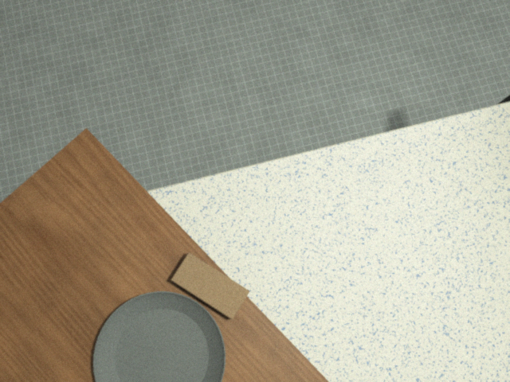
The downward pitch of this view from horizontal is 78°.
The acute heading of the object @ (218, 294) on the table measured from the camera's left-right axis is 32°.
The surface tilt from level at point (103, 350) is 40°.
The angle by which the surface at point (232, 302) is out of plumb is 90°.
